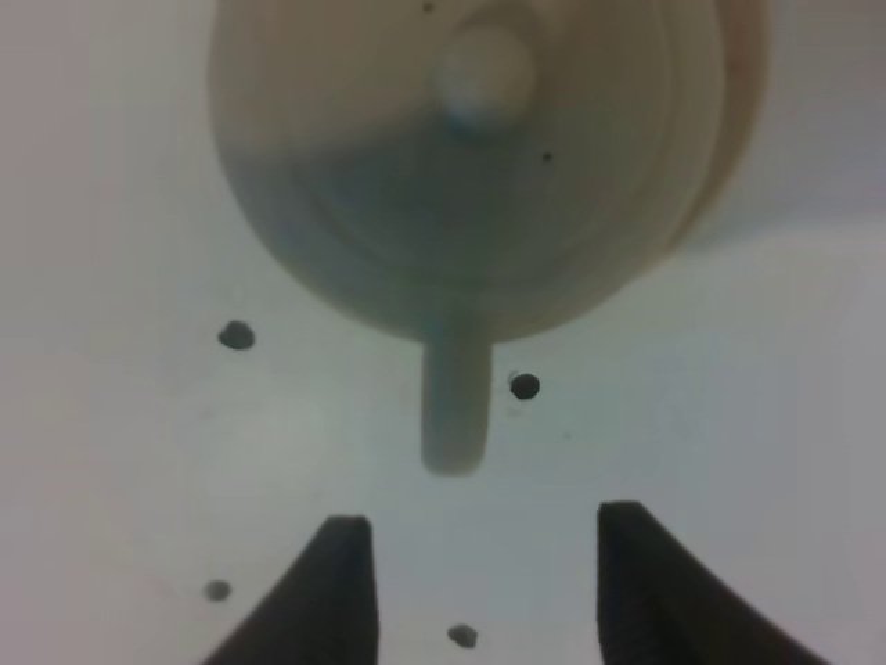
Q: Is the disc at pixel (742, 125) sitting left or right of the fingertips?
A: right
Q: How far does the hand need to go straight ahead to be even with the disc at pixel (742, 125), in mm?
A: about 94 mm
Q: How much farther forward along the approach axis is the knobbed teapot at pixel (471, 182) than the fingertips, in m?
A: about 0.091 m
